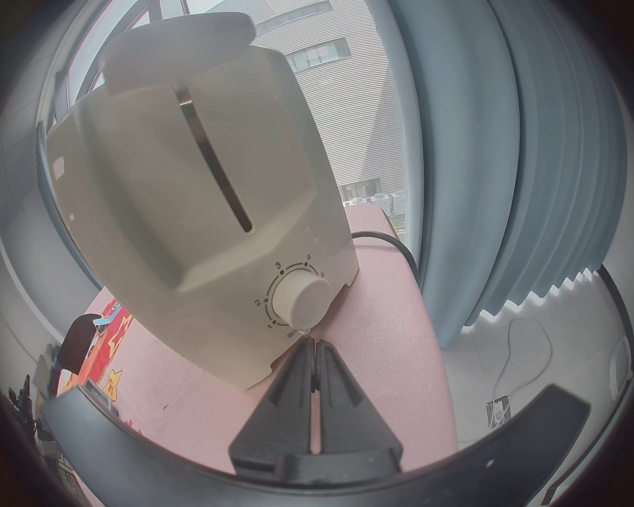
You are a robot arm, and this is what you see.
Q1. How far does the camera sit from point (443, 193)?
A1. 30.3 centimetres

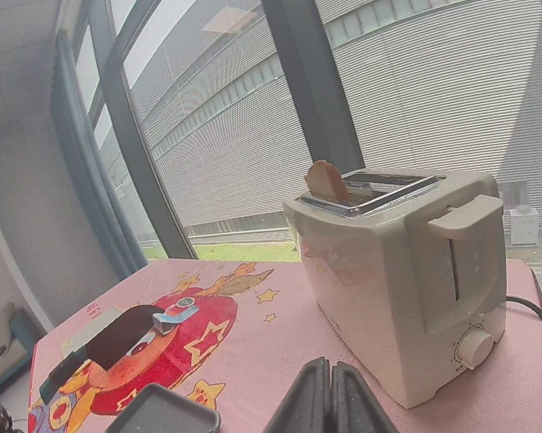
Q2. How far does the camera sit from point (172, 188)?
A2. 160.9 centimetres

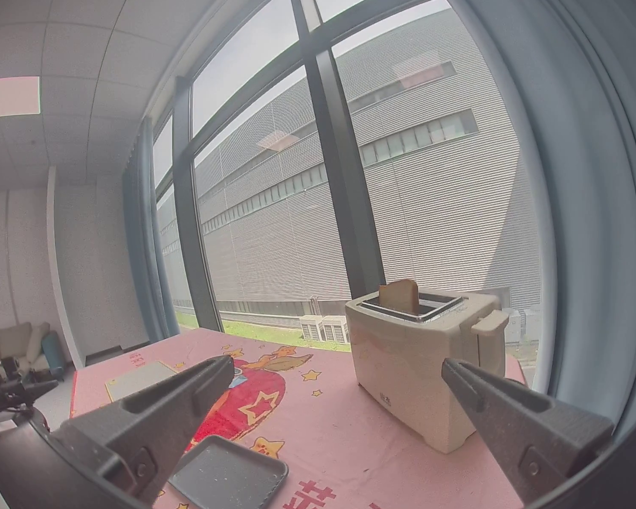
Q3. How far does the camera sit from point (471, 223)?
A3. 56.4 centimetres

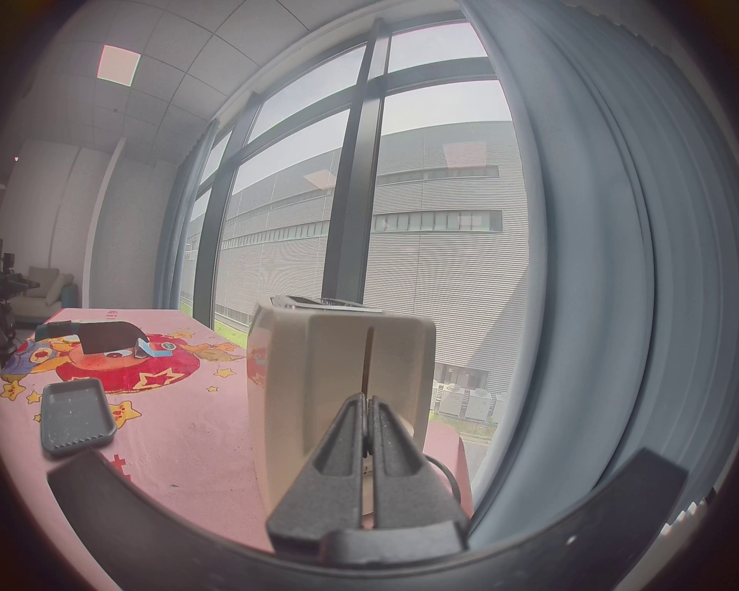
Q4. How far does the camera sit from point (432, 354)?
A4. 13.0 centimetres

